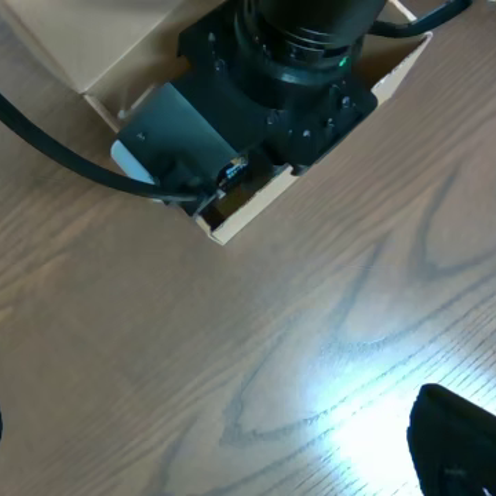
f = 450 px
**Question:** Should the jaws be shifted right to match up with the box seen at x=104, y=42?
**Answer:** no

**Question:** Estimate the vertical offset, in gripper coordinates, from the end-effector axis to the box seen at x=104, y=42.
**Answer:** up by 2.5 inches

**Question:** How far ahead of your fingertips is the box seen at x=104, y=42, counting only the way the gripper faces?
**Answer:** 10.9 inches

